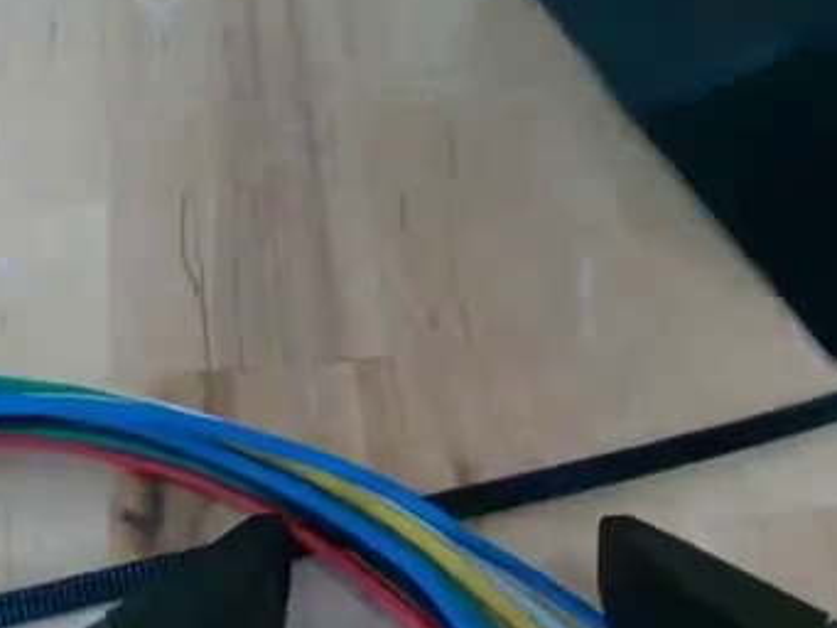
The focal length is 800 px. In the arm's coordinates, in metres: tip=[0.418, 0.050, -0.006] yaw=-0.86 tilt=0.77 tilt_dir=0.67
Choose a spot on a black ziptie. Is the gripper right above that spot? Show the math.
Black ziptie: pixel (774, 425)
Going straight down, the gripper lands at: (450, 562)
Gap right in the picture ≈ 0.053 m
Gap up in the picture ≈ 0.025 m
Picture right, in the arm's axes = (cos(yaw), sin(yaw)) = (cos(-0.86), sin(-0.86)) = (0.652, -0.758)
Picture up, in the arm's axes = (-sin(yaw), cos(yaw)) = (0.758, 0.652)
Move = gap right · picture right + gap up · picture up = 0.053 · (0.652, -0.758) + 0.025 · (0.758, 0.652) = (0.054, -0.024) m
Target = tip + move = (0.418, 0.050) + (0.054, -0.024) = (0.472, 0.026) m
Distance to move = √(0.054² + (-0.024)²) = 0.059 m
Lined up (within 0.02 m)? 0.059 ≥ 0.02, so no
